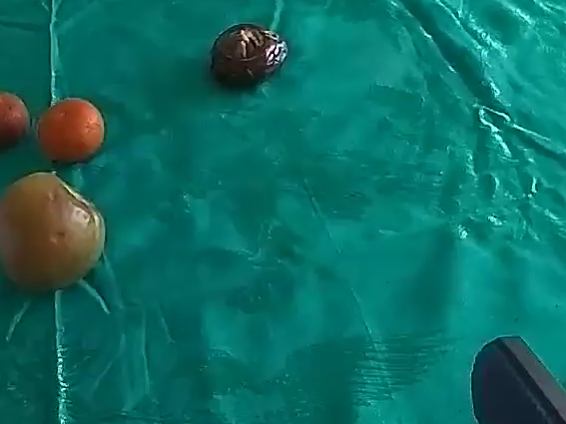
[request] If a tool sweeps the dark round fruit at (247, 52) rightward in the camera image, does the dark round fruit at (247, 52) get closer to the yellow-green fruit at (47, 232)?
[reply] No.
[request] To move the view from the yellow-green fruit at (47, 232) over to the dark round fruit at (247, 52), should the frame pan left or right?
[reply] Right.
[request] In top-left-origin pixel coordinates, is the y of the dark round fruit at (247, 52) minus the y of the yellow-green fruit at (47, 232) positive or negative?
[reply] Negative.
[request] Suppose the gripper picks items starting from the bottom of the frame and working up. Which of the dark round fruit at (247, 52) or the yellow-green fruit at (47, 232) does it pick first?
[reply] The yellow-green fruit.
